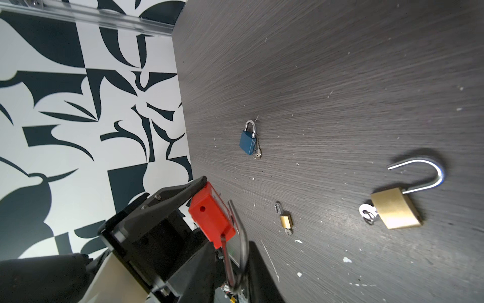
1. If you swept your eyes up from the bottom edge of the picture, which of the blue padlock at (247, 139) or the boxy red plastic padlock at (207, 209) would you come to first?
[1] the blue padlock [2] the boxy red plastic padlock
[2] the boxy red plastic padlock
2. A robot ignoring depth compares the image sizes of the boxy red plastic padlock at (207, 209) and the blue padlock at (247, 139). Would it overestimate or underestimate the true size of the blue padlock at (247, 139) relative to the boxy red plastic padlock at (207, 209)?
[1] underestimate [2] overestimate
[1] underestimate
